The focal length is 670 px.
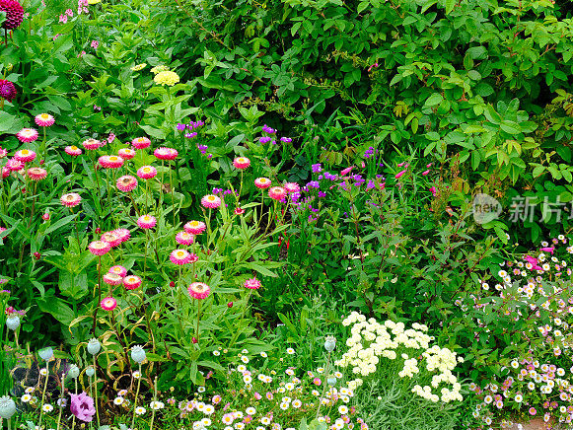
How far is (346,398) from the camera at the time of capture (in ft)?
8.05

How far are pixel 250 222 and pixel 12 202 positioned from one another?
1271 millimetres

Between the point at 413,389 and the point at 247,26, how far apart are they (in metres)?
2.36

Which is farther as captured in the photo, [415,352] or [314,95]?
[314,95]

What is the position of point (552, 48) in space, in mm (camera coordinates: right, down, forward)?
(1346, -840, 3352)

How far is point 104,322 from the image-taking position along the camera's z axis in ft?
8.17

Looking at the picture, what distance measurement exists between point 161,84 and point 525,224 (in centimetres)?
212

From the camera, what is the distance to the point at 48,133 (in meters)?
3.14

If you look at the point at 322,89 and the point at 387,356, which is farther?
the point at 322,89

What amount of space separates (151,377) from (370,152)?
65.5 inches

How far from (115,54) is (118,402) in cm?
238

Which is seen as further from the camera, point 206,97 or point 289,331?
point 206,97

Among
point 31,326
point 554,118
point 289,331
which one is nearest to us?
point 31,326

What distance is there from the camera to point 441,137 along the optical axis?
334 centimetres

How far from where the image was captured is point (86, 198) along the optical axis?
3077 mm

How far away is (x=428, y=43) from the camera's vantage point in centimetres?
342

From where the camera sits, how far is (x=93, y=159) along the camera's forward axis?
2.72 m

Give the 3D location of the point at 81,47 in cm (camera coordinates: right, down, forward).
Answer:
(-136, -111, 446)

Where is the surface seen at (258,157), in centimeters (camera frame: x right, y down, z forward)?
(-14, -30, 342)

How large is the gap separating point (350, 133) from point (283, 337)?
4.38 feet

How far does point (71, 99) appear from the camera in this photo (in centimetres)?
351

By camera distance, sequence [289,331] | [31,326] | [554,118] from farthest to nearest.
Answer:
[554,118]
[289,331]
[31,326]

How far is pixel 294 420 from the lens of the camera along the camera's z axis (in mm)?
2433
